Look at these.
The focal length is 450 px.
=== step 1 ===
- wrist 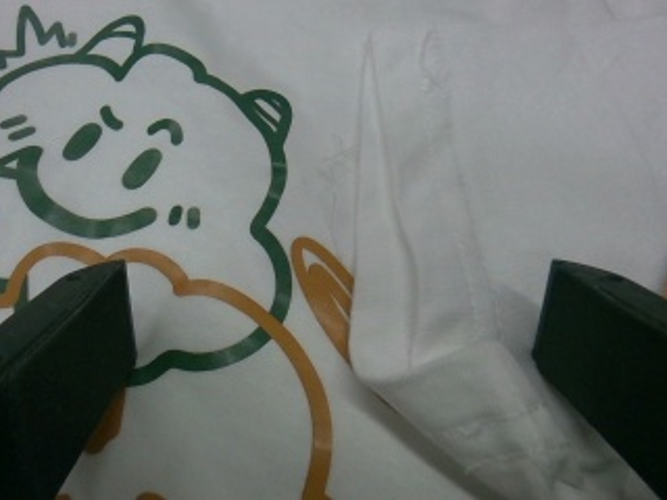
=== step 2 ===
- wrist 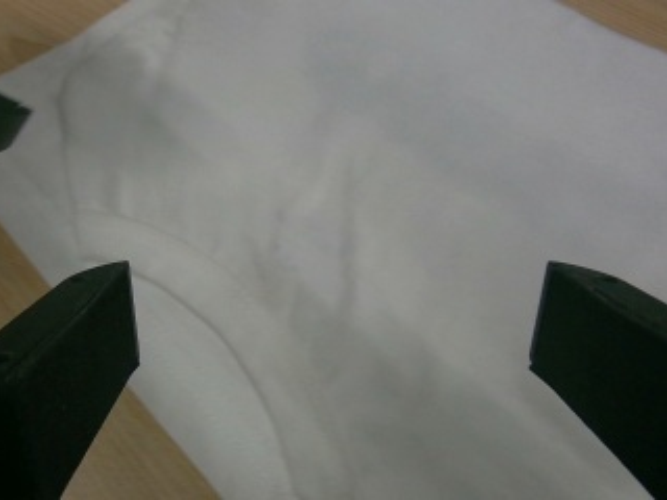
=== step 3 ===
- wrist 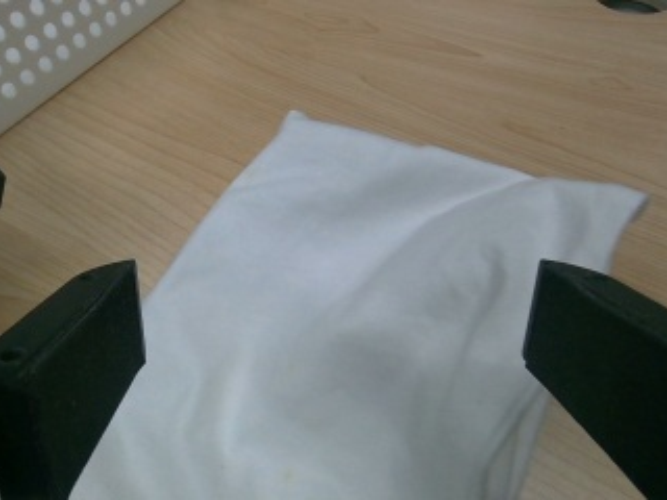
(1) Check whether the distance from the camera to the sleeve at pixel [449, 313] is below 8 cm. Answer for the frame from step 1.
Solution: no
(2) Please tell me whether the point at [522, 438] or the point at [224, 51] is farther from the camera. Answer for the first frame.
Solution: The point at [224, 51] is the more distant one.
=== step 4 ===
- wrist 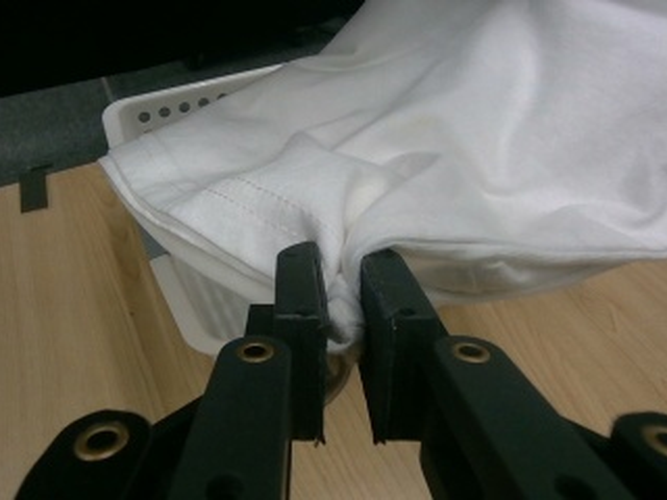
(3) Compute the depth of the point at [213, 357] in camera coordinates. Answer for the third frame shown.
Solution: 18.9 cm.
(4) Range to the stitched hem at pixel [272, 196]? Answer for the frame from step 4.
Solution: 12.5 cm.
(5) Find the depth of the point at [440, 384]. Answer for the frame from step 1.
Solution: Its depth is about 9.5 cm.
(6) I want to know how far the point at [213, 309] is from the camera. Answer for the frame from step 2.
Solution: Looks like 15.5 cm.
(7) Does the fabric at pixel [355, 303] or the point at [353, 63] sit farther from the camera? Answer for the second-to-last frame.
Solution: The point at [353, 63], by depth.
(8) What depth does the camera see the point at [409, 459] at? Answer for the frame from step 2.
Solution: Roughly 13.7 cm from the viewpoint.
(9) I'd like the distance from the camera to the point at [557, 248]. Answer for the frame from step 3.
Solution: Its depth is about 19.2 cm.
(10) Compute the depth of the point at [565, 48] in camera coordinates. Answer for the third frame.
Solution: About 28.9 cm from the camera.
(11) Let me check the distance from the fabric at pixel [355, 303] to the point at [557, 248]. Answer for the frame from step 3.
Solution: approx 8.5 cm
